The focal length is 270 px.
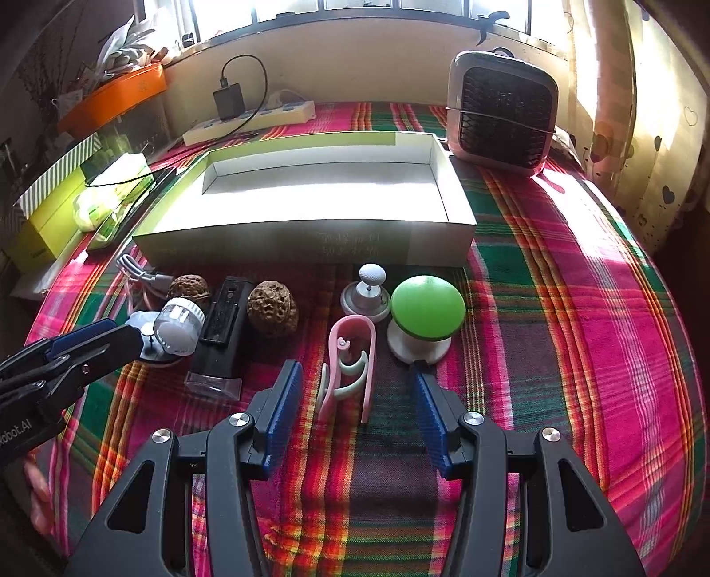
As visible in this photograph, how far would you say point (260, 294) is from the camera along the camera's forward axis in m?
0.13

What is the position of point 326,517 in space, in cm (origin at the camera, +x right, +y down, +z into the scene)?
(-1.1, 9.3, 8.8)

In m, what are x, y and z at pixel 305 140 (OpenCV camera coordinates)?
(-0.047, -0.157, 0.237)

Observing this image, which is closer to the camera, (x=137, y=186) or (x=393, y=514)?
(x=393, y=514)

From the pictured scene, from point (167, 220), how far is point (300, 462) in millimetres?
221

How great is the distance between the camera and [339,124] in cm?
35.6

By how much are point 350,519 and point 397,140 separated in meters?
0.29

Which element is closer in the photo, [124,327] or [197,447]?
[197,447]

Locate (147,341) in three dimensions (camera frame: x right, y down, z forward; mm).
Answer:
(-114, 24, 119)

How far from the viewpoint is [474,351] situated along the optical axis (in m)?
0.13

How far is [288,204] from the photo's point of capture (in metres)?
0.22

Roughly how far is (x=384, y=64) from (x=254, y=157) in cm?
37.0

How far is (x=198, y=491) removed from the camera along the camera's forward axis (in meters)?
0.09

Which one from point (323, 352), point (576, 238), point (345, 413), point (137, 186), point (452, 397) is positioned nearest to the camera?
point (452, 397)

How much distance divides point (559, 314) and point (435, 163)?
0.554 ft

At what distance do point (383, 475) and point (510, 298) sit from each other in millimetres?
124

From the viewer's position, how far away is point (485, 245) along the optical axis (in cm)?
17.8

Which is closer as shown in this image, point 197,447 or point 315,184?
point 197,447

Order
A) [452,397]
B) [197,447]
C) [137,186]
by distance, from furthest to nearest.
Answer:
1. [137,186]
2. [452,397]
3. [197,447]

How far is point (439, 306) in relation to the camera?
0.11 meters

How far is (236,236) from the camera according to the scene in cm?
15.6

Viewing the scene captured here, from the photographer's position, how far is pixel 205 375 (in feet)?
0.37

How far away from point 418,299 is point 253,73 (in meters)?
0.59
